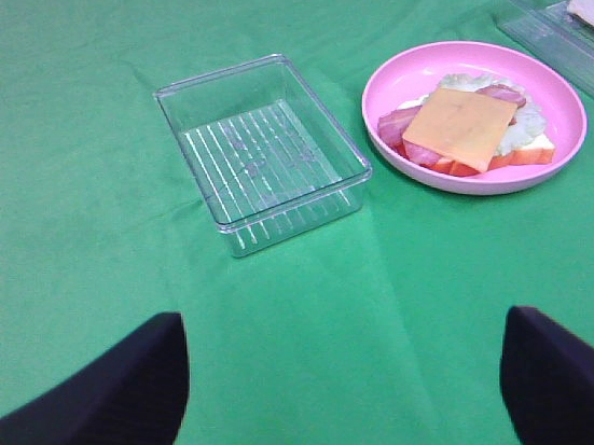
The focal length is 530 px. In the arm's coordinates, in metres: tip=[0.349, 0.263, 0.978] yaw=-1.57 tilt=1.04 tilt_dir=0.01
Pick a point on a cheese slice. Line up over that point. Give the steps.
Cheese slice: at (460, 125)
Spot straight below the gripper: below the image
Gap right in the image: about 0.111 m
Gap up in the image: about 0.317 m
Image right, in the arm's axes = (cos(yaw), sin(yaw)) = (cos(-1.57), sin(-1.57)) = (0.001, -1.000)
Image up, in the arm's axes = (-sin(yaw), cos(yaw)) = (1.000, 0.001)
Move = gap right * image right + gap up * image up = 0.111 * (0.001, -1.000) + 0.317 * (1.000, 0.001) = (0.317, -0.111) m
Target = tip + move = (0.349, 0.263) + (0.317, -0.111) = (0.666, 0.152) m
Distance to move = sqrt(0.317^2 + (-0.111)^2) = 0.336 m
Lined up to begin with (within 0.02 m)? 0.336 >= 0.02, so no
